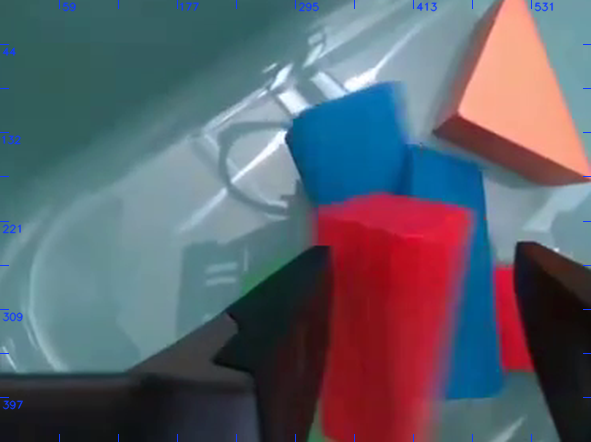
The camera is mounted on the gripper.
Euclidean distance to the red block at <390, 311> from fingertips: 2.0 centimetres.
